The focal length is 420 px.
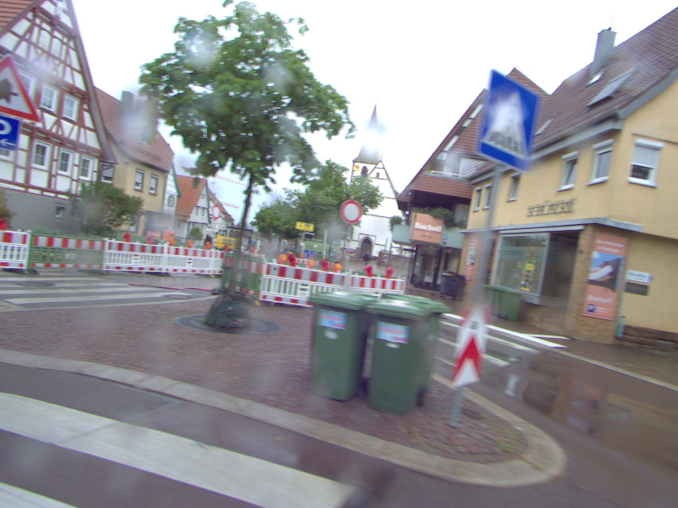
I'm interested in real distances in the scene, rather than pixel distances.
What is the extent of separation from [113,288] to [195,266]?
8.45 m

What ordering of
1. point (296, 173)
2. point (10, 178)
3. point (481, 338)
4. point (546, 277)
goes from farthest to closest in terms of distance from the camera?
point (10, 178) → point (546, 277) → point (296, 173) → point (481, 338)

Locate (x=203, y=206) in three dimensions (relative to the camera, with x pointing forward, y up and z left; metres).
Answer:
(70.52, 7.44, 22.17)

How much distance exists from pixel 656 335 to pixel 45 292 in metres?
15.9

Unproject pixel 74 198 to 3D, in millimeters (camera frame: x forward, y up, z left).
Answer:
(22417, 2712, 13538)

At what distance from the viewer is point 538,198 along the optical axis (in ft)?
50.8

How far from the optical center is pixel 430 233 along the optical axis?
84.2 feet

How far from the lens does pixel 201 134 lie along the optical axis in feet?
22.4

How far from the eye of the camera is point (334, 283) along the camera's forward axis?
10.7 m

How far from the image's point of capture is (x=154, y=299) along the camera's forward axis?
32.5 ft

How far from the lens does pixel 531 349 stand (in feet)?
30.6

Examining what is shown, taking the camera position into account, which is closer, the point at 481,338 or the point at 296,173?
the point at 481,338

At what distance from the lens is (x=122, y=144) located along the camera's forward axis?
28.6 metres

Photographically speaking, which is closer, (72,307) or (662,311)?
(72,307)

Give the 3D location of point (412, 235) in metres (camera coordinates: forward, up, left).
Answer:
(26.01, 1.11, -4.60)

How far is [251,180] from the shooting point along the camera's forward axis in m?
7.70

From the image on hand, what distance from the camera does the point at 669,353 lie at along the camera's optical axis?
11.8 m

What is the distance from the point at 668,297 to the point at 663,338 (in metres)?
1.19

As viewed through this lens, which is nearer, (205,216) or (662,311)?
(662,311)

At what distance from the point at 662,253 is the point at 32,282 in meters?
17.2

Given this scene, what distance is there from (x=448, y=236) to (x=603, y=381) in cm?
1917

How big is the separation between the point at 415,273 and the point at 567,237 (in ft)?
60.9

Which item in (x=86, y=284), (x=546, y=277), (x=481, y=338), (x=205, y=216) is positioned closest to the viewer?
(x=481, y=338)
